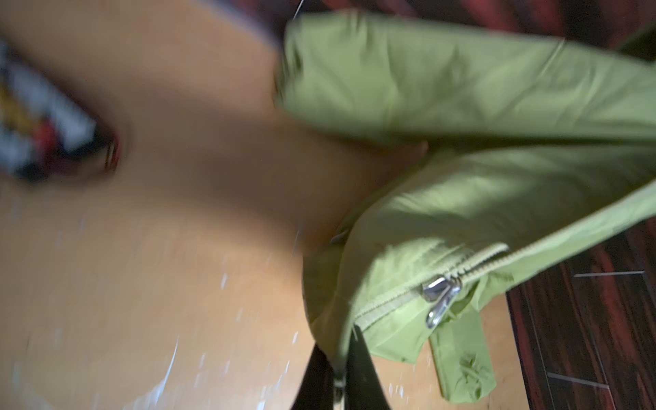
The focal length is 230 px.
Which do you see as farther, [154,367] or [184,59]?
[184,59]

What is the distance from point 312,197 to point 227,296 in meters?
0.17

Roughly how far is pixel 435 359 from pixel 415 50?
45.5cm

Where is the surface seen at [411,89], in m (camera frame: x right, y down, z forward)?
(0.079, -0.121, 0.248)

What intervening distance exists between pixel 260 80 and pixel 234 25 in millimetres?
87

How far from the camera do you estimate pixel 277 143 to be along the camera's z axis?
1.109 ft

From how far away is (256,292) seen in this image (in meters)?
0.27

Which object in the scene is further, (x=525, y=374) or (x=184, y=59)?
(x=525, y=374)

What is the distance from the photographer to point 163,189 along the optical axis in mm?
242

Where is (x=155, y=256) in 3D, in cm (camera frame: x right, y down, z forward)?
(-17.9, 4.3, 22.5)

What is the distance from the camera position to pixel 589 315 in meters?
0.56

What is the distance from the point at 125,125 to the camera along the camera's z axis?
0.24 m

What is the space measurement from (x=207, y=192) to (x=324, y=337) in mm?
245

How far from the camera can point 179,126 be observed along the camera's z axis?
26.7cm

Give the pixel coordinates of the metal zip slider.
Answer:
(441, 290)

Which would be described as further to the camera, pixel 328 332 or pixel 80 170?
pixel 80 170

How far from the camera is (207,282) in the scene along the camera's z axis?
24.4 centimetres

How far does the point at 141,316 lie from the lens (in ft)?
0.68
